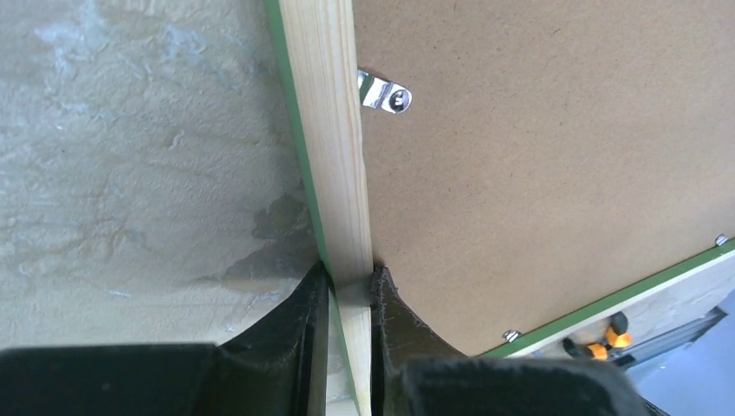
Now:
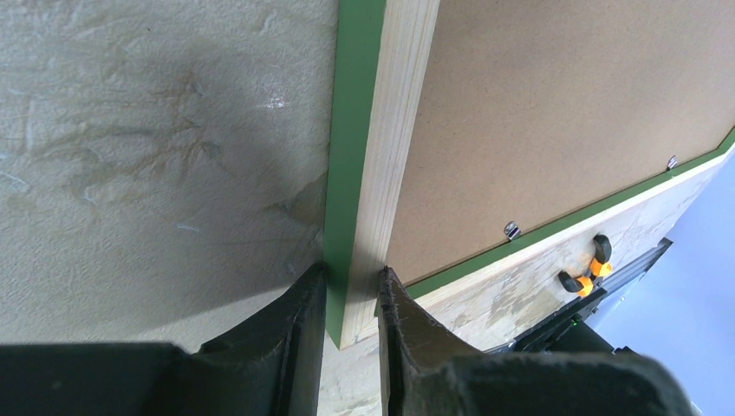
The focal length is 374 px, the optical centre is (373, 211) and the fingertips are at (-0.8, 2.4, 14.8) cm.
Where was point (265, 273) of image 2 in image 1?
[203, 330]
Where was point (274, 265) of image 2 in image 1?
[211, 324]
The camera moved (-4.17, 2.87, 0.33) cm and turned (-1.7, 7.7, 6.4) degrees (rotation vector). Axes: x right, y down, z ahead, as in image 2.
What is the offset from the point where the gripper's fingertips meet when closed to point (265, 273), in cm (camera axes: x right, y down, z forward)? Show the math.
Match in image 1: (203, 330)
Lens distortion: small
Without the rotation = (203, 330) rotated by (1.7, -7.7, -6.4) degrees = (155, 348)
Disparity in x = 155 − 265 = -110 px
Pixels from centre = 155 − 373 = -218 px
Depth = (focal length × move right − pixels from centre × move ahead) / disparity = (374 × (-4.17) − (-218) × 0.33) / (-110) = (-1559.58 − (-71.94)) / (-110) = -1487.64 / (-110) = 13.5 cm
Right of the camera = (x − centre x) × depth / focal length = (265 − 373) × 13.5 / 374 = -3.9 cm
Down from the camera = (y − centre y) × depth / focal length = (273 − 211) × 13.5 / 374 = 2.2 cm
Offset = (right, down, depth) − fingertips = (-3.9, 2.2, 13.5) − (-0.8, 2.4, 14.8) = (-3.1, -0.2, -1.3) cm
Is that point where the fingertips would close? maybe
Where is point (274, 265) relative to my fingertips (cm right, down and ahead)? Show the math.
Match in image 1: (211, 324)
Lens distortion: small
Without the rotation = (211, 324) rotated by (1.7, -7.7, -6.4) degrees = (164, 341)
Disparity in x = 164 − 274 = -110 px
Pixels from centre = 164 − 373 = -209 px
Depth = (focal length × move right − pixels from centre × move ahead) / disparity = (374 × (-4.17) − (-209) × 0.33) / (-110) = (-1559.58 − (-68.97)) / (-110) = -1490.61 / (-110) = 13.6 cm
Right of the camera = (x − centre x) × depth / focal length = (274 − 373) × 13.6 / 374 = -3.6 cm
Down from the camera = (y − centre y) × depth / focal length = (265 − 211) × 13.6 / 374 = 2.0 cm
Offset = (right, down, depth) − fingertips = (-3.6, 2.0, 13.6) − (-0.8, 2.4, 14.8) = (-2.8, -0.4, -1.2) cm
Is that point where the fingertips would close? maybe
